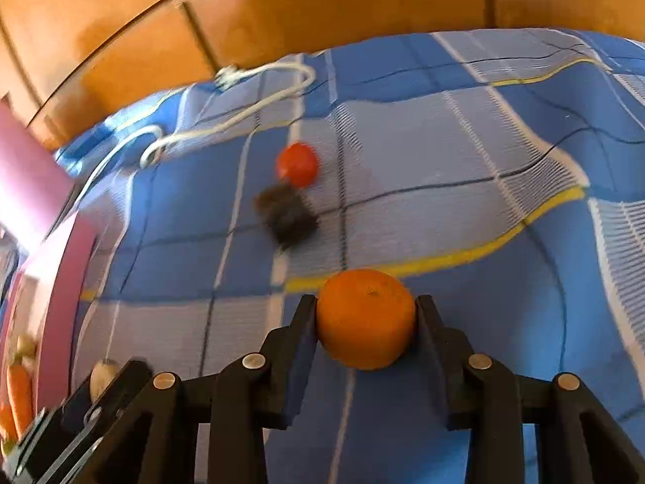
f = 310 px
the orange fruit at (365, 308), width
3.4cm

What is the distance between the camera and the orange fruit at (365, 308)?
9.6cm

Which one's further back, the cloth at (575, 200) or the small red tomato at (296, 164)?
the small red tomato

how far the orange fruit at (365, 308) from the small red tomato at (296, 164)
11.7cm

